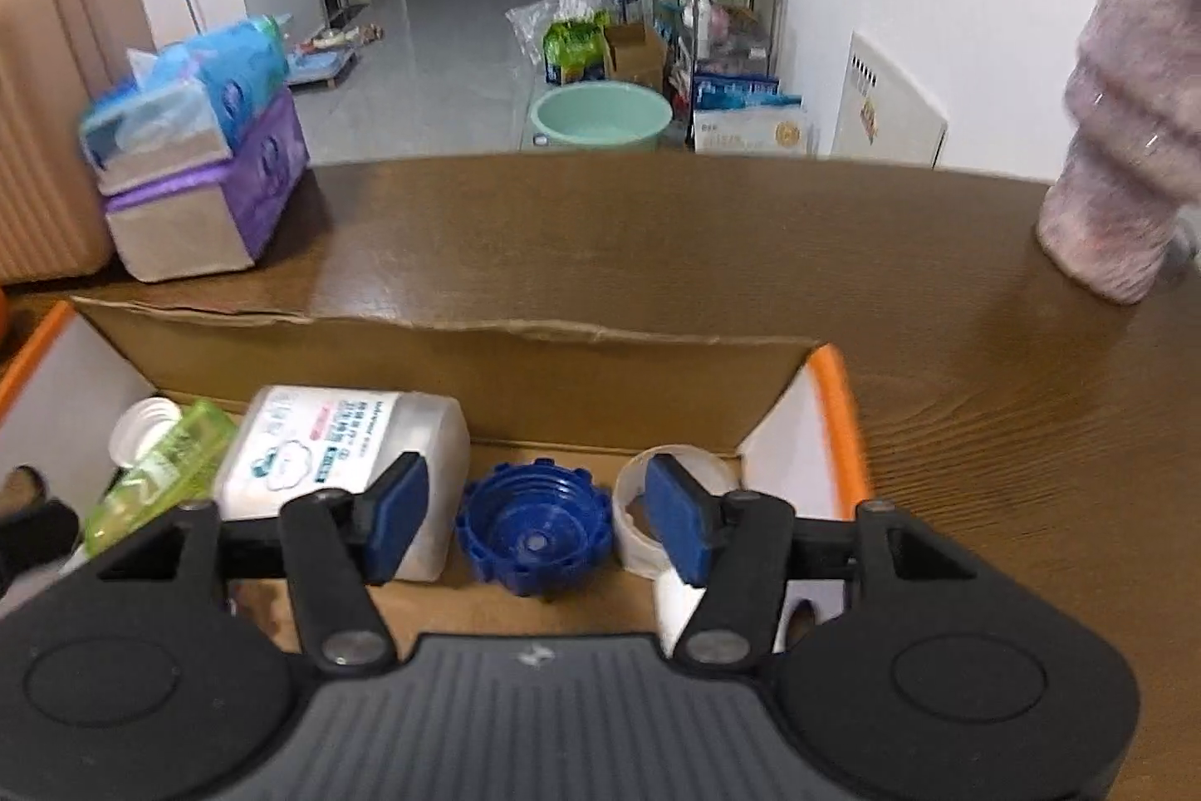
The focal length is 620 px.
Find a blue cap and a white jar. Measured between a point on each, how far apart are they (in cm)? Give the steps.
Blue cap: pixel (533, 536), depth ≈ 21.0 cm
White jar: pixel (338, 453), depth ≈ 20.4 cm
Difference across the image ≈ 7.4 cm
Depth difference = 21.0 − 20.4 = 0.6 cm
Total distance = √(difference across the image² + depth difference²) = √(7.4² + 0.6²) = 7.4 cm
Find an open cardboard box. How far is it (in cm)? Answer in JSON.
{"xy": [454, 370], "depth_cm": 22.7}
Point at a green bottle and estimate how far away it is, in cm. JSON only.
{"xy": [155, 482], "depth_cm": 21.1}
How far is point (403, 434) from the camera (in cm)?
20.8
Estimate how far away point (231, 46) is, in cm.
32.9
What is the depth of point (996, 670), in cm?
4.3
